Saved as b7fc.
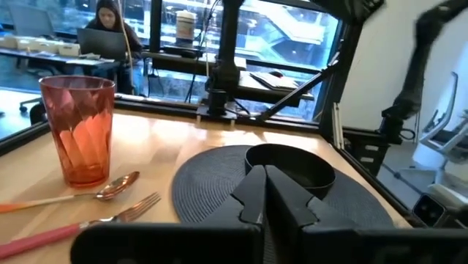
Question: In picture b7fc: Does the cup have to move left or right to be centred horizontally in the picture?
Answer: right

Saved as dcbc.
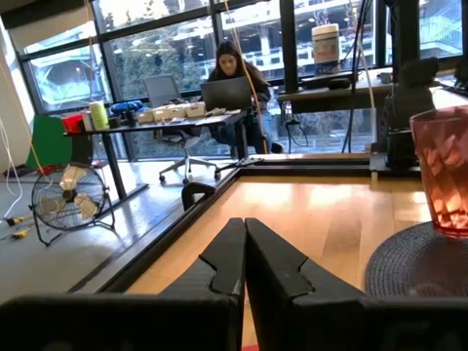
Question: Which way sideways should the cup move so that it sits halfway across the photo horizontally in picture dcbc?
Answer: left

